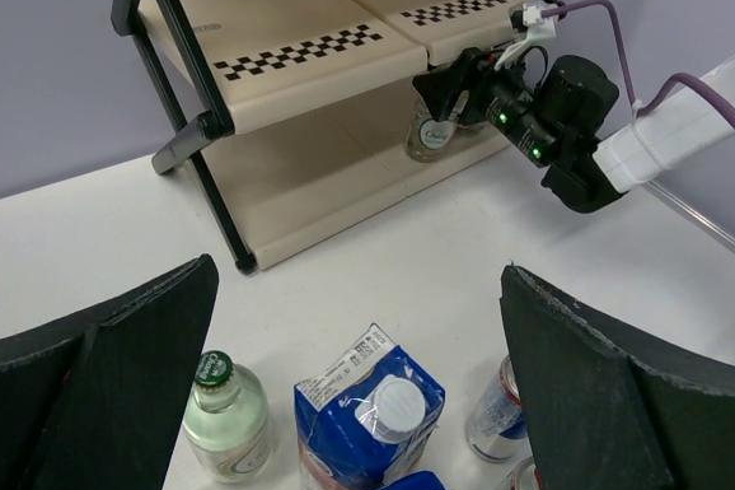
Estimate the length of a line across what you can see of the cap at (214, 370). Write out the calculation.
Real size ≈ 2.5 cm
Edge pixels: (208, 388), (221, 351)
Apparent size = √((221 − 208)² + (388 − 351)²) = 39 px
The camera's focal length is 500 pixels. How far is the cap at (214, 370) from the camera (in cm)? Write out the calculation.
Depth = focal length × real size / apparent size = 500 × 2.5 / 39 = 32.1 cm
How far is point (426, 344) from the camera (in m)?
0.555
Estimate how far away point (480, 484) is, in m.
0.459
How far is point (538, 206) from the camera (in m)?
0.727
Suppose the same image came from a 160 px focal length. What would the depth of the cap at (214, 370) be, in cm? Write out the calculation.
Depth = focal length × real size / apparent size = 160 × 2.5 / 39 = 10.3 cm
